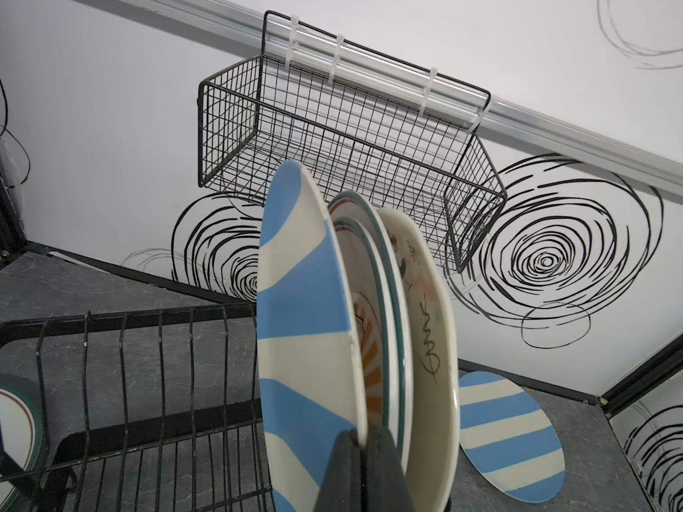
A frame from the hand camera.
Operator: Point (x=192, y=177) or point (x=103, y=391), which one's closer? Format: JSON
Robot: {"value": "point (x=103, y=391)"}
Operator: Is point (x=185, y=142) less than 20 centimetres from the camera? Format: JSON
Robot: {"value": false}
Operator: distance camera point (x=584, y=490)
Report lengths in cm. Format: JSON
Robot: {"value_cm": 49.7}
Operator: From the camera, how far is point (x=58, y=413)? Report lengths in cm. Format: JSON
Robot: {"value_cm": 43.0}
Operator: Compute the depth of point (x=154, y=251) in camera coordinates. Report lengths in cm. Format: JSON
Robot: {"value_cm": 62.3}
Operator: How far apart, point to point, are point (x=241, y=14) and point (x=103, y=391)? Report lengths in cm. Format: JSON
Robot: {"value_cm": 47.1}
